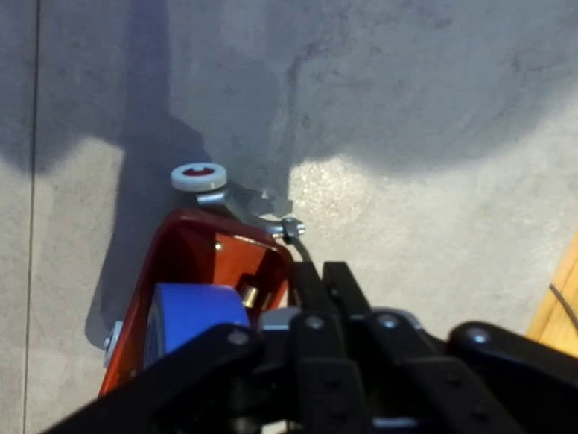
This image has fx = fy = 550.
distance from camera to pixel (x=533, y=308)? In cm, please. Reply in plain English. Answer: Looks like 25.8 cm.
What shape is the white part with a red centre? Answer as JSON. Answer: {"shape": "round"}
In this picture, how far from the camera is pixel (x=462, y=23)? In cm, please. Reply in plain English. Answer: About 20.9 cm from the camera.
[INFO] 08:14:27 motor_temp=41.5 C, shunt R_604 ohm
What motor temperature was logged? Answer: The logged motor temperature was 41.5 C.
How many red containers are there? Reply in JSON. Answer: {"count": 1}
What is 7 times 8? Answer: 7 times 8 is 56.
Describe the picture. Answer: A black gripper is over a red, wagon-like container holding a blue object, on a grey floor with something wooden at the right edge.
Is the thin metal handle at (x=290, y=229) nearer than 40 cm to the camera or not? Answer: Yes
